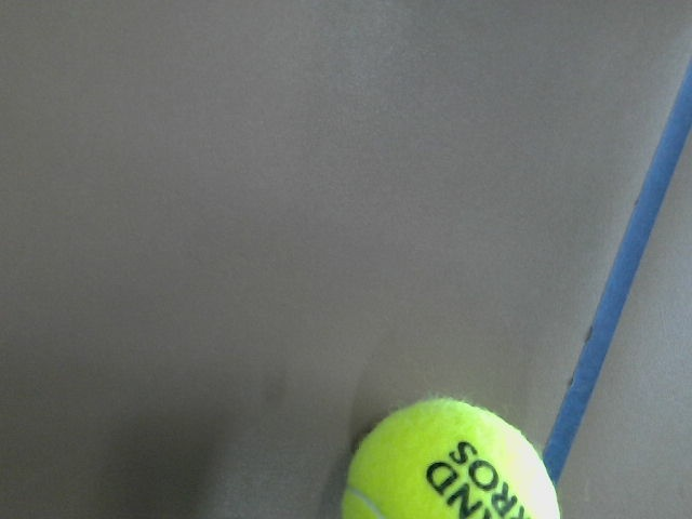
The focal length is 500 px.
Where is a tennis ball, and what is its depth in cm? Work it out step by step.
Location: (443, 458)
Edges: (353, 458), (540, 458)
Apparent size = 540 - 353 = 187 px
Physical size ≈ 5.9 cm
Depth = focal length · physical size / apparent size = 500 · 5.9 / 187 = 15.8 cm
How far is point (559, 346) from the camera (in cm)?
20.0
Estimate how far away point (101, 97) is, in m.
0.181
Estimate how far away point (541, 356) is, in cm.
19.9
